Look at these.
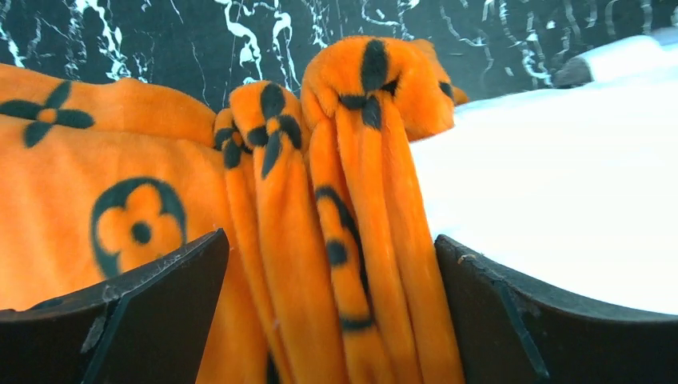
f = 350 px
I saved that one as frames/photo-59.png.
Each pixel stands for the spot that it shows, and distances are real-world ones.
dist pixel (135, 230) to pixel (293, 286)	3.0 in
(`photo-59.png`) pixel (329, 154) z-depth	6.0 in
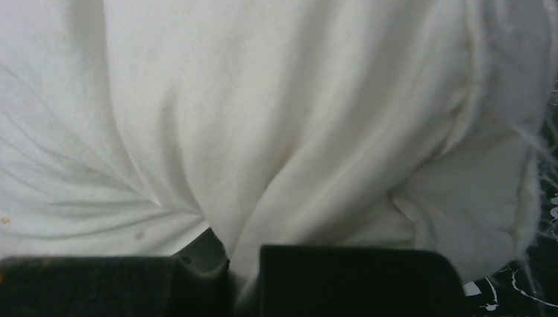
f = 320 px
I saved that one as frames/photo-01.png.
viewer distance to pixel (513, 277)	8.6 in
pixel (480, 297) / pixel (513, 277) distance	1.1 in
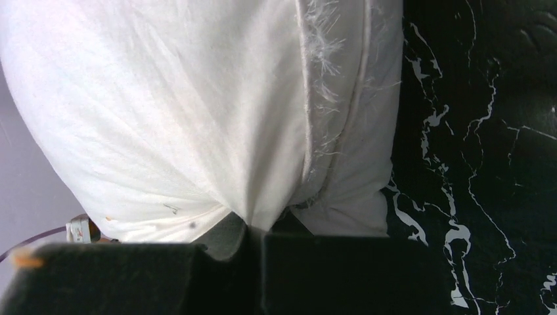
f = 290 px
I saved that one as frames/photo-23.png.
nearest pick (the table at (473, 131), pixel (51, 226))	the table at (473, 131)
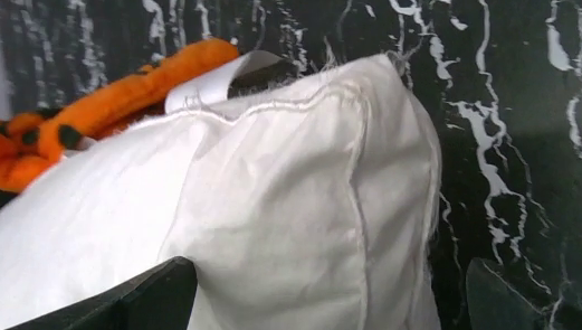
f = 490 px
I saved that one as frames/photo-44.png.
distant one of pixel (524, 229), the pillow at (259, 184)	pixel (524, 229)
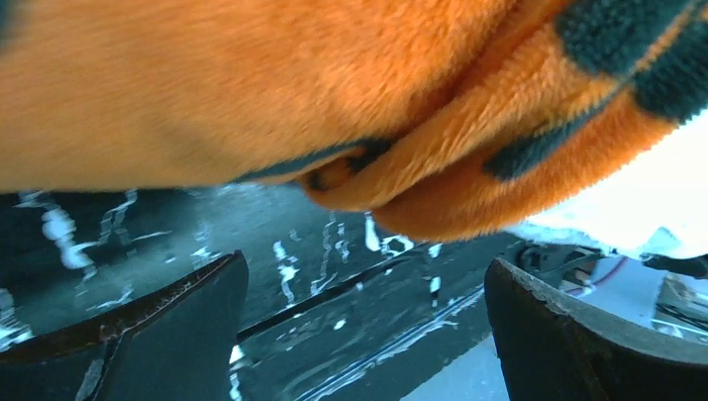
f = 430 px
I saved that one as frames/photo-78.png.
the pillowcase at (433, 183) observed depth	3.7 in
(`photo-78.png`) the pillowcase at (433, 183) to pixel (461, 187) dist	0.3 in
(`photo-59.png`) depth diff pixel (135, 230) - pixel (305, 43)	-7.7 in
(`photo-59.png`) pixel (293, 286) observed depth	5.6 in
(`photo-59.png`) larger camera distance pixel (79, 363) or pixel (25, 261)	pixel (25, 261)
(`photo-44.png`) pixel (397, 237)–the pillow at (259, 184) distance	1.8 in
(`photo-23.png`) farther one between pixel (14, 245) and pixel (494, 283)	pixel (14, 245)
